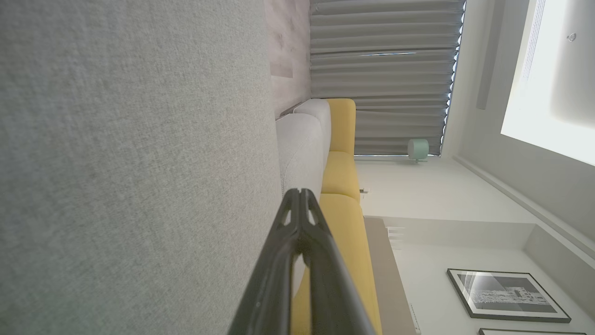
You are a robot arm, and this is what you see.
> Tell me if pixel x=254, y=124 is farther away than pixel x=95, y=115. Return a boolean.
true
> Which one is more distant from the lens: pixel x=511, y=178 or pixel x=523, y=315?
pixel x=511, y=178
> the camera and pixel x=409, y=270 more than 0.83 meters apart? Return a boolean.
true
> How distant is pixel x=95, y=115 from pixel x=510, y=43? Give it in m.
3.78 meters
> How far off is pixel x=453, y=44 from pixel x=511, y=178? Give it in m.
1.96 meters
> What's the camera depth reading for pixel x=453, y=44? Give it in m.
3.04 meters
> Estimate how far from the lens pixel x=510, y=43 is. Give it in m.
2.47 meters
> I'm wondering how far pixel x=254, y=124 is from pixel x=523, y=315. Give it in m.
2.13 meters
